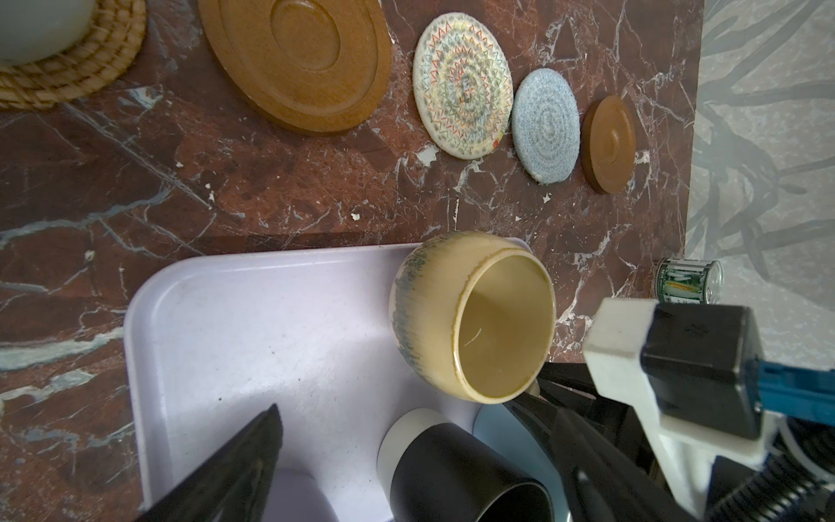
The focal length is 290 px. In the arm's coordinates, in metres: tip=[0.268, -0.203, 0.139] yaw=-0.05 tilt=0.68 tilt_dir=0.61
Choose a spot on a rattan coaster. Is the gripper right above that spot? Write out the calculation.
Rattan coaster: at (90, 68)
Where the gripper would land: (317, 328)
Offset right in the picture ≈ -0.101 m
Offset up in the picture ≈ 0.131 m
Picture right, in the arm's axes = (cos(yaw), sin(yaw)) = (cos(-0.05), sin(-0.05)) = (0.999, -0.050)
Picture up, in the arm's axes = (-sin(yaw), cos(yaw)) = (0.050, 0.999)
Move = offset right × picture right + offset up × picture up = -0.101 × (0.999, -0.050) + 0.131 × (0.050, 0.999) = (-0.094, 0.136) m
Goal = tip + move = (0.268, -0.203) + (-0.094, 0.136) = (0.174, -0.067) m
Length of the move = √((-0.094)² + 0.136²) = 0.165 m
Lined up (within 0.02 m)? 0.165 ≥ 0.02, so no
